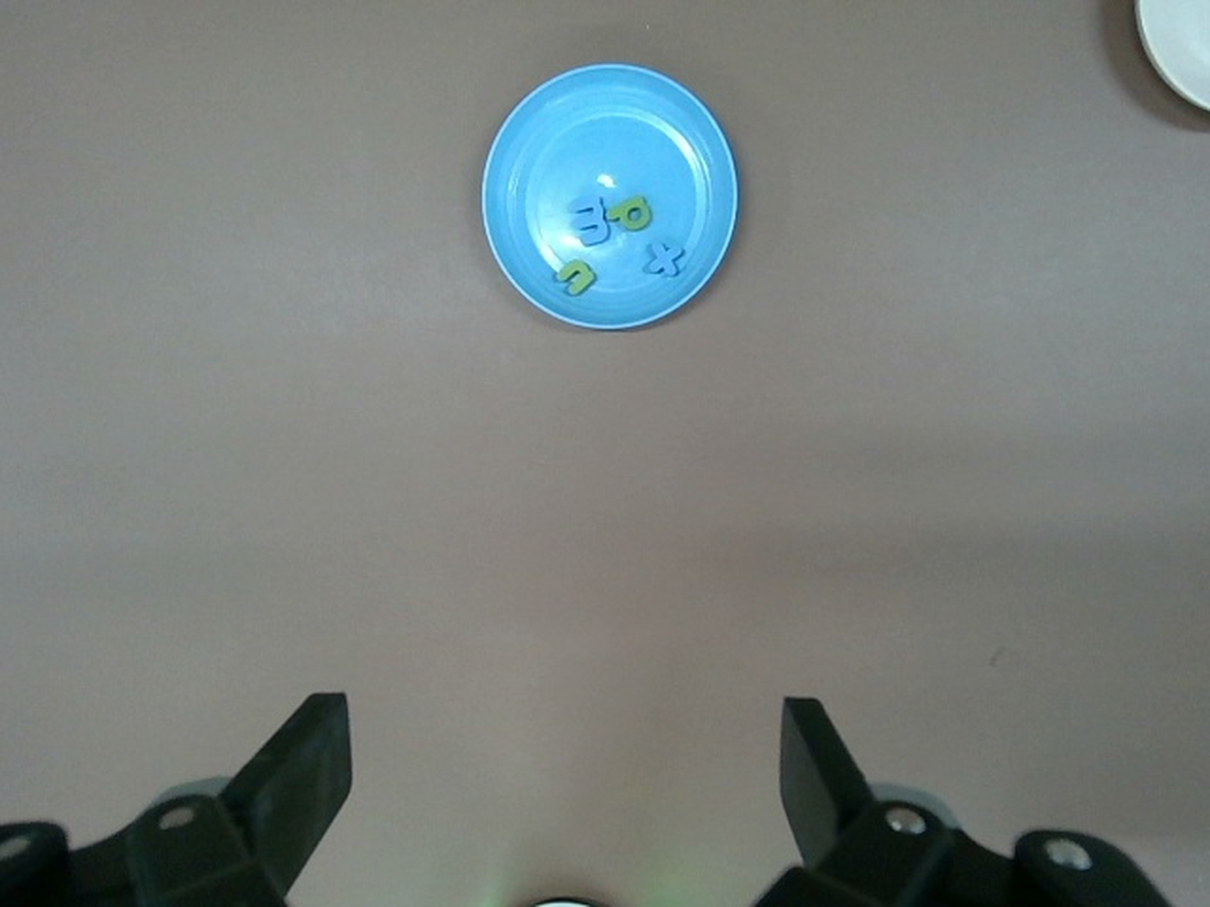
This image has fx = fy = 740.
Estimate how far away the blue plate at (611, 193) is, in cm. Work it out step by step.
Actual span ~ 19.7 cm
Edge pixels: (609, 65), (609, 327)
Span in pixels = 327 - 65 = 262 px
Distance from the camera = focal length * actual span / span in pixels = 740 * 19.7 / 262 = 55.6 cm
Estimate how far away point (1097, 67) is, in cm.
56.1
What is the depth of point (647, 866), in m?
0.685
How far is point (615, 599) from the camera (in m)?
0.645
